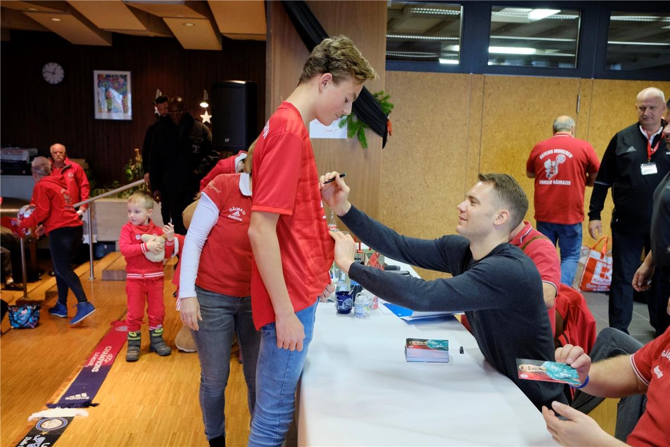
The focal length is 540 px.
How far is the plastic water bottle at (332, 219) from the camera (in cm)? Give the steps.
Endpoints: (331, 210), (334, 231)
Physical span ≈ 13.2 cm
Span in the image = √((334 - 331)² + (231 - 210)²) = 21 px
Distance from the camera = focal length × physical span / span in the image = 540 × 13.2 / 21 = 339.4 cm
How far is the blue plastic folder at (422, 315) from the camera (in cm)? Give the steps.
Endpoints: (383, 303), (461, 313)
Physical span ≈ 31.3 cm
Span in the image = √((461 - 383)² + (313 - 303)²) = 79 px
Distance from the camera = focal length × physical span / span in the image = 540 × 31.3 / 79 = 213.9 cm
